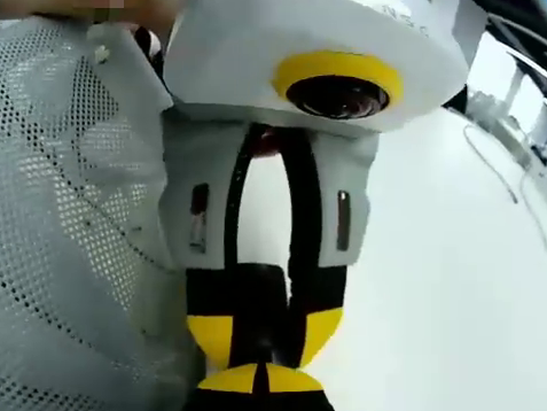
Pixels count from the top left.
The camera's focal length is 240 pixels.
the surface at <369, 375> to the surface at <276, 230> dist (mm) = 134
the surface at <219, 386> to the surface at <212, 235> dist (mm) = 60
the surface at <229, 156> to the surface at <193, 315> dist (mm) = 71
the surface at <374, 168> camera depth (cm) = 28.8
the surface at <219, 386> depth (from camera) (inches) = 2.8
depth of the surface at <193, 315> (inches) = 3.8
